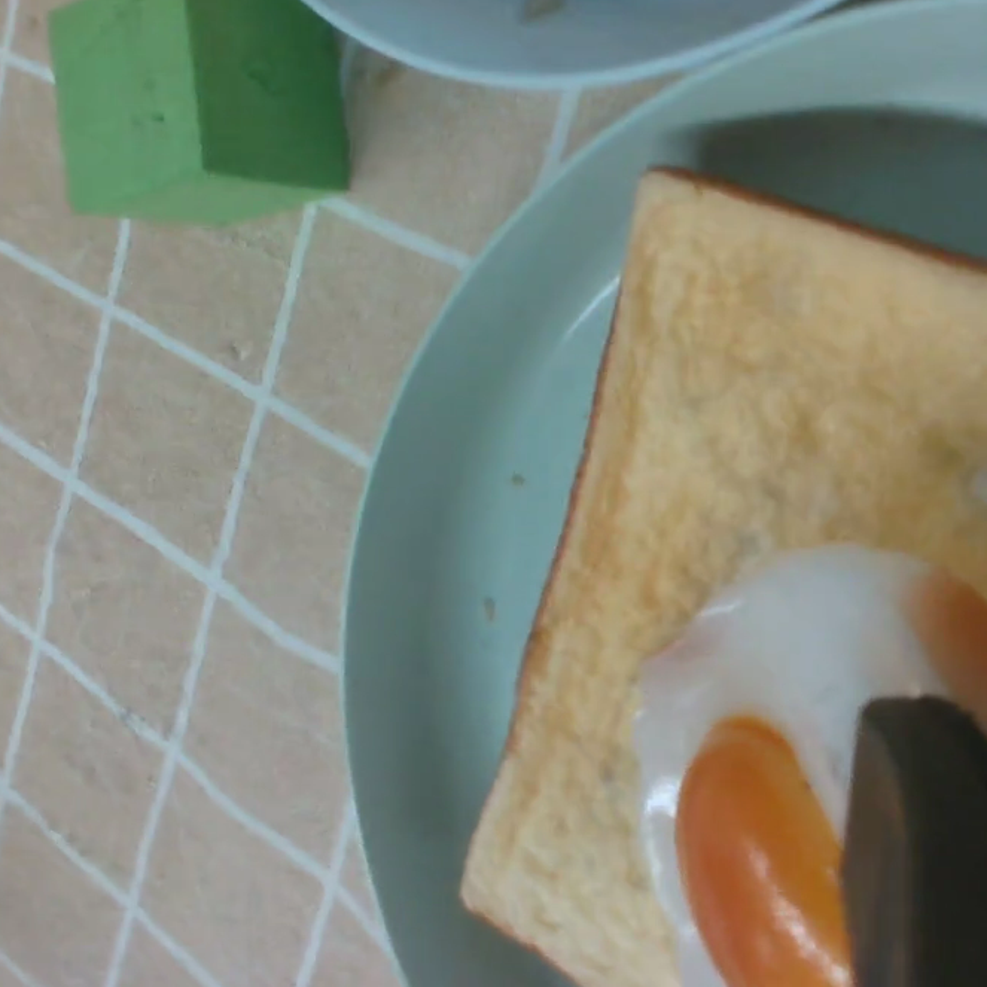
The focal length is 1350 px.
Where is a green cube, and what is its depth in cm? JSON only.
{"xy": [197, 54], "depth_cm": 21.2}
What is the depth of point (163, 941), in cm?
28.7
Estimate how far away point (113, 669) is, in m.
0.291
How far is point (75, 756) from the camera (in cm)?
30.2
